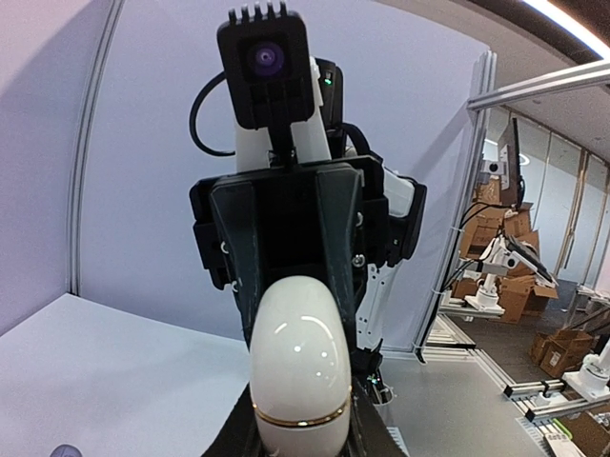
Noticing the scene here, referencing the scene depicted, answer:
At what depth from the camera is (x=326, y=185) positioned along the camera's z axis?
0.138m

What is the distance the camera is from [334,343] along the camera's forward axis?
0.069 meters

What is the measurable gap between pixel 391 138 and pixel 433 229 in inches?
10.48

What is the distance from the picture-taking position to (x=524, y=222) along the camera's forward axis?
3505mm

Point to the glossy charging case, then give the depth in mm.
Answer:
(299, 367), 62 mm

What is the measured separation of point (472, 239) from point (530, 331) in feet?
4.582

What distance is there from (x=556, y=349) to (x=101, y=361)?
10.618 ft

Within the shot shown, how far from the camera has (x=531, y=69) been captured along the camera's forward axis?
95.42 inches

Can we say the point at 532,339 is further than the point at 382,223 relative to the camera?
Yes

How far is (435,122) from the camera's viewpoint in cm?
76.1

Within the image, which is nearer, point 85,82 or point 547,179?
point 85,82

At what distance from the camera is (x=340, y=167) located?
15.2cm

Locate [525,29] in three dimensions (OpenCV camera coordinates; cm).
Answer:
(195.3, -170.5, 200.6)

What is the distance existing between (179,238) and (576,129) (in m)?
4.868

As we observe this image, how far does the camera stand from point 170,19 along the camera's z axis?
2.211 feet

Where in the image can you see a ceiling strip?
(572, 25)

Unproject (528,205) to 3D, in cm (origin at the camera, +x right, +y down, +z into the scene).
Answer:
(296.5, -24.6, 353.6)

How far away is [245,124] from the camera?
0.455 feet

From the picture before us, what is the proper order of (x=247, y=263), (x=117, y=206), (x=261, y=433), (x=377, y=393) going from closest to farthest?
(x=261, y=433) → (x=247, y=263) → (x=377, y=393) → (x=117, y=206)
